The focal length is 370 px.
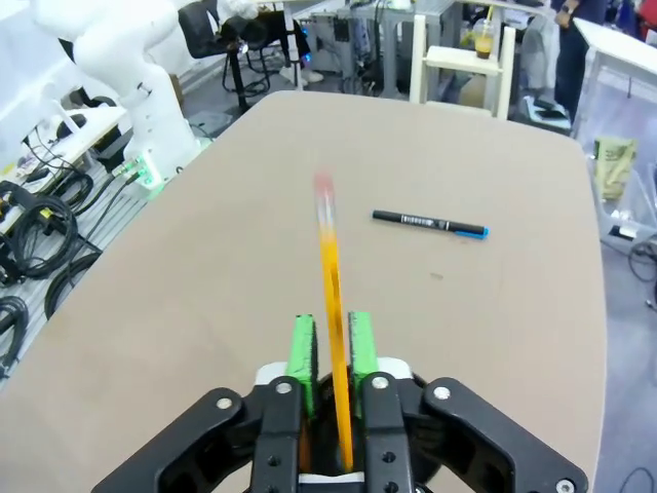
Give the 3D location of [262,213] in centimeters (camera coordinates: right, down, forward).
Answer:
(-8.1, -5.0, 44.7)

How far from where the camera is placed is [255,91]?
2.55 m

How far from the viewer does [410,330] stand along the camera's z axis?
1.055 ft

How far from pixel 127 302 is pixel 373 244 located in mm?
280

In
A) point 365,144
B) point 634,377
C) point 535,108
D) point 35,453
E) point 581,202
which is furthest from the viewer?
point 535,108

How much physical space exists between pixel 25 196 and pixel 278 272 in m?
0.74

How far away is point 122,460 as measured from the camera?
25.4cm

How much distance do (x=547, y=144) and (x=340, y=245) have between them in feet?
1.27

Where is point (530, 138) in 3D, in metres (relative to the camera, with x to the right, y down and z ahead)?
(0.321, -0.185, 0.516)

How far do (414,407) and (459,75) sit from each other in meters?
3.21

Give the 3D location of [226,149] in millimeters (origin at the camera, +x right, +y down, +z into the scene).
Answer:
(-163, -166, 561)

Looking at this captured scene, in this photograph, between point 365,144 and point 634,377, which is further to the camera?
point 634,377

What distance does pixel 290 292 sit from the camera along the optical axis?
36.4 cm

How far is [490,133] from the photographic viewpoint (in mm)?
529

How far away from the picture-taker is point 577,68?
158.9 cm

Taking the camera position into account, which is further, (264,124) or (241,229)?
(264,124)

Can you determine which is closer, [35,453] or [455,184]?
[35,453]

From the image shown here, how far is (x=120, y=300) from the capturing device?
376 millimetres

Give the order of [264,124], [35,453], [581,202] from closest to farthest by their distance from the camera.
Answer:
[35,453] < [581,202] < [264,124]

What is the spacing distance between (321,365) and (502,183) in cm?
32.8

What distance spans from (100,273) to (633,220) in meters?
2.11

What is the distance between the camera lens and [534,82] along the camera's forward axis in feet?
8.03

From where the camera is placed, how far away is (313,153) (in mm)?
526
